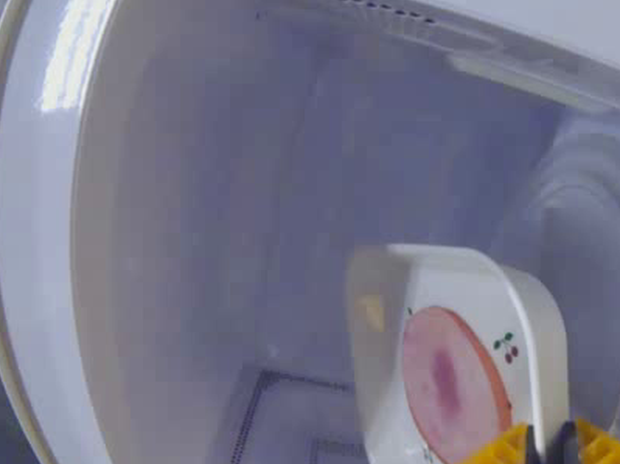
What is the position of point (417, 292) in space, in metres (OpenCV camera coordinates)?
(0.049, 0.032, 0.225)

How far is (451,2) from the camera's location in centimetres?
8.2

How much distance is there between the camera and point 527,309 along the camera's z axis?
0.424 ft

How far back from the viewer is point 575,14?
0.077m

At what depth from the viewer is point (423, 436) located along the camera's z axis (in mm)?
227

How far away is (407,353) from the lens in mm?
237

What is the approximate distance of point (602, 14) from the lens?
76mm

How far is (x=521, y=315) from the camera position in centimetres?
12.9

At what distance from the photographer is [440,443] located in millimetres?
209

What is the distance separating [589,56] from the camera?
80 mm
